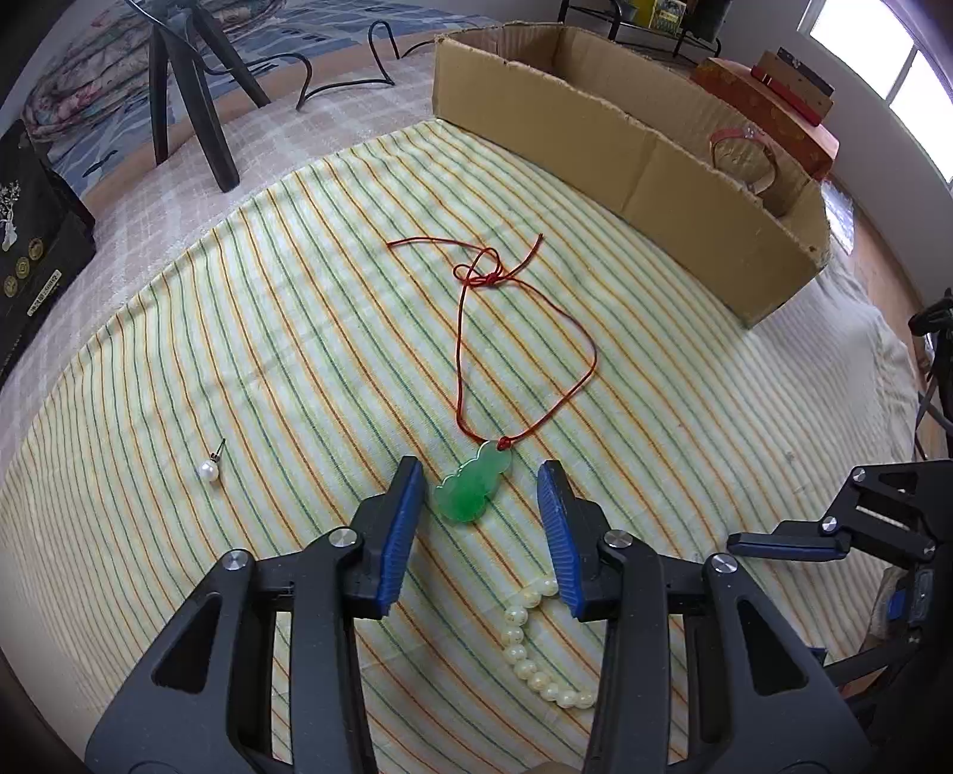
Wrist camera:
Between saying the pearl earring is on the photo's right and saying it is on the photo's left, which is accurate, the first or the second?
the second
In this frame rotated by 180 degrees, is the pearl earring to the right or left of the green jade pendant?
right
Looking at a transparency of this image from its reverse side, is the long cardboard box @ <632, 161> to the right or left?
left
